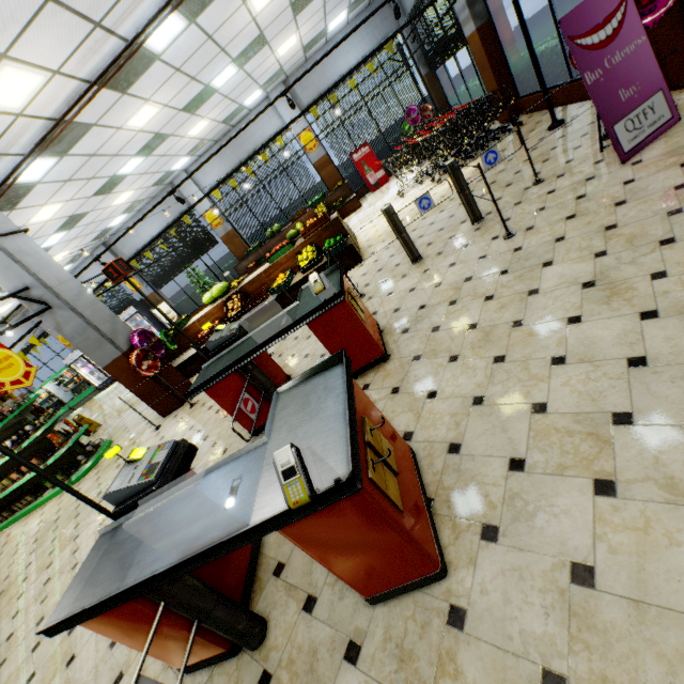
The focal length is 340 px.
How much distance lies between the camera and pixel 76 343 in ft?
21.3

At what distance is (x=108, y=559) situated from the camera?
2.15 m

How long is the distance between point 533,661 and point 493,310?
265cm

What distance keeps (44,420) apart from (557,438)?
373 inches

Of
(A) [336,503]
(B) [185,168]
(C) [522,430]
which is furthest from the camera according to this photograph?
(B) [185,168]

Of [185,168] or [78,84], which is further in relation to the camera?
[185,168]

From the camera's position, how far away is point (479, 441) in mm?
2367

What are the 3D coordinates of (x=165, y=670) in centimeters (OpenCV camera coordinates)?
(-129, 239, 249)

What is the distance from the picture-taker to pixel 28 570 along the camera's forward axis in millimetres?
5484

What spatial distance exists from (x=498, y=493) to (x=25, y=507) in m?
10.8

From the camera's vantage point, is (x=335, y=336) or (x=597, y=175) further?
(x=597, y=175)

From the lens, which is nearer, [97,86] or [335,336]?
[335,336]

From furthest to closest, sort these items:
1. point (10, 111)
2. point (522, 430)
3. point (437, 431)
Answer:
1. point (10, 111)
2. point (437, 431)
3. point (522, 430)

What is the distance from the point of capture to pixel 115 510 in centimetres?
244

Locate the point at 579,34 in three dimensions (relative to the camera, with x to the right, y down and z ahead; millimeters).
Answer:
(2538, -3280, 3650)

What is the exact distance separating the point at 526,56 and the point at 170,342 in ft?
34.8

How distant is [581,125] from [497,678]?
7.41m

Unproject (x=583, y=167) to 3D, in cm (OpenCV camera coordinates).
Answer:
(321, -233, 455)

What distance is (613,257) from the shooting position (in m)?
2.94

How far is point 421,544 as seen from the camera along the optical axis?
5.71 feet

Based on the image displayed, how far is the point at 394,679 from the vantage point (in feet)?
5.45

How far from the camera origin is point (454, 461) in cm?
237

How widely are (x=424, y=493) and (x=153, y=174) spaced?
13.5 meters
